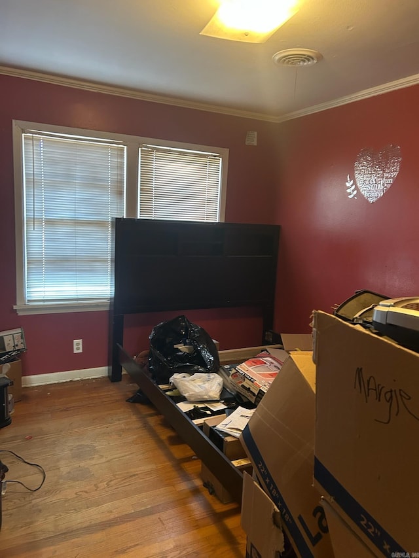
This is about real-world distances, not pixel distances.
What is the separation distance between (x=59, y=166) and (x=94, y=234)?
611 millimetres

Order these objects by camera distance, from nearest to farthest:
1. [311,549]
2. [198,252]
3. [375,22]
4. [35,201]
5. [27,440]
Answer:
[311,549] < [375,22] < [27,440] < [35,201] < [198,252]

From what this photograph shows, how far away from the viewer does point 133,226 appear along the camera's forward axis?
3.34 meters

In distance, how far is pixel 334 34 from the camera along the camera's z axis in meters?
2.13

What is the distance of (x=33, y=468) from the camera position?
7.48ft

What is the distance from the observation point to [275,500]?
1275mm

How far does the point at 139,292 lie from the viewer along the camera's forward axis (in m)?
3.50

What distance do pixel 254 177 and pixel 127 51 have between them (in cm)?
183

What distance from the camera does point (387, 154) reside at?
287cm

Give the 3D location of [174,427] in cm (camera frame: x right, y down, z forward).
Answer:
(-21, 88, 233)

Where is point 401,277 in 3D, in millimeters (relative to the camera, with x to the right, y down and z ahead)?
(1363, -9, 2801)

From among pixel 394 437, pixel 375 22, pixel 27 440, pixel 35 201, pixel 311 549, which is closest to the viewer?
pixel 394 437

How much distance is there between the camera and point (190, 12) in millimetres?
1988

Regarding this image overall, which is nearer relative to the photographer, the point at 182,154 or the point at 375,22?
the point at 375,22

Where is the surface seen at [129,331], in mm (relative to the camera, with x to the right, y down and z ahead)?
(-736, 485, 3654)

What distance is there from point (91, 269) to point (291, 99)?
225 cm

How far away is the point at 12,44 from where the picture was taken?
2473 millimetres

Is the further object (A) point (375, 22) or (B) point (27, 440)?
(B) point (27, 440)

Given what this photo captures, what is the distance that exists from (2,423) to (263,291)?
2537 millimetres

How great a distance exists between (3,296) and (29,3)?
205 cm

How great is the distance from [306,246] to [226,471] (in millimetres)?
2407

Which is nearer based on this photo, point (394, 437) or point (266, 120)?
point (394, 437)

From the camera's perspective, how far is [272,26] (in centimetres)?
201
